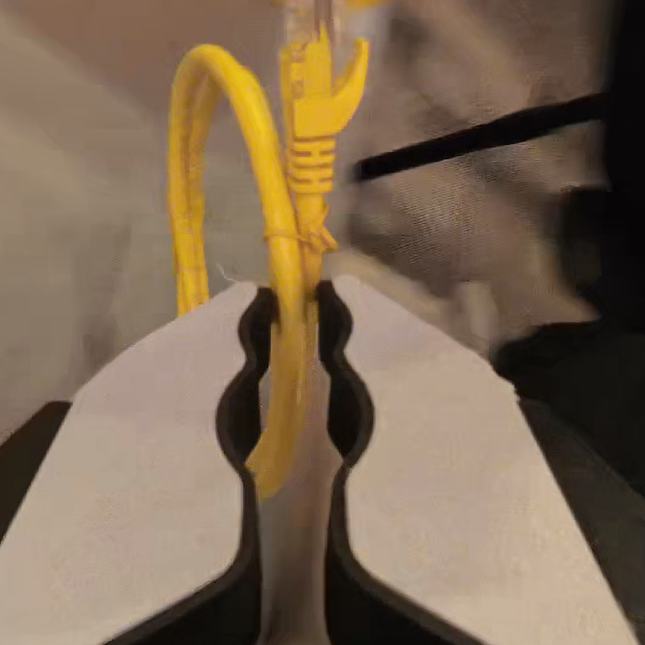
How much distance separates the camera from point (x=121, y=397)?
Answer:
9.3 cm.
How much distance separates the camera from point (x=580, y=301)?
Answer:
39.9 cm.
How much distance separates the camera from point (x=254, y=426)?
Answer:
10.3 cm.
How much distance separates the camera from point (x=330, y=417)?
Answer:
10.7 cm.
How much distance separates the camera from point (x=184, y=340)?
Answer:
10.5 cm.
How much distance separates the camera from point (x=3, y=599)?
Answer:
6.6 cm.
